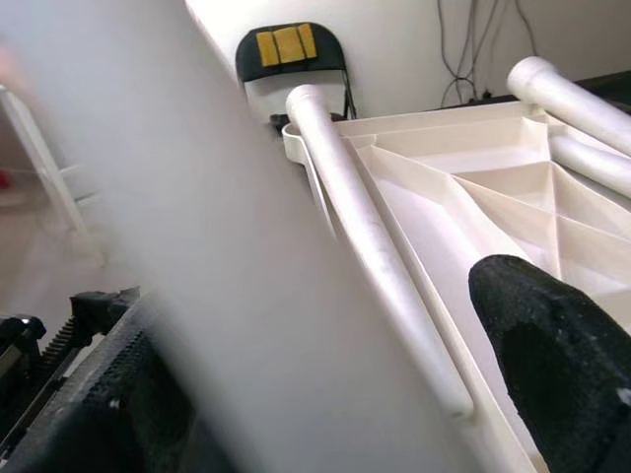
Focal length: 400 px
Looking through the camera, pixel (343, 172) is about 34 centimeters away.
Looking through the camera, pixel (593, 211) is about 29 centimeters away.
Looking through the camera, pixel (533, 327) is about 7 centimeters away.
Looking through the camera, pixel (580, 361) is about 6 centimeters away.
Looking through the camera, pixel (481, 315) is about 9 centimeters away.
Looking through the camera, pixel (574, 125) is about 40 centimeters away.
